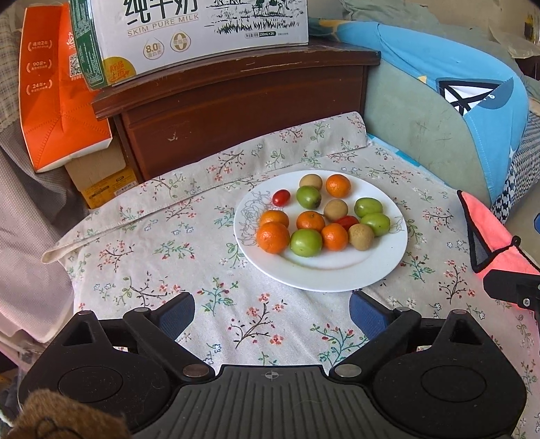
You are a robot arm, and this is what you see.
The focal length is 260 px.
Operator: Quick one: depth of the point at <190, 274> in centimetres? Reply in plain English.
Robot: Along the camera's viewing axis, the point at <190, 274> is 26.7 cm out.
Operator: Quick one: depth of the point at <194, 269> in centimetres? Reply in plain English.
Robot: Along the camera's viewing axis, the point at <194, 269> is 27.1 cm out.
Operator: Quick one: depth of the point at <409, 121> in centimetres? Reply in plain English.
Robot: Along the camera's viewing axis, the point at <409, 121> is 40.3 cm out.
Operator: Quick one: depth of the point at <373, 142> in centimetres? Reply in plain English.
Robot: Along the camera's viewing axis, the point at <373, 142> is 45.6 cm out.
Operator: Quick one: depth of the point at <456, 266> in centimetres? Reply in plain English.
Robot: Along the camera's viewing axis, the point at <456, 266> is 24.3 cm out.
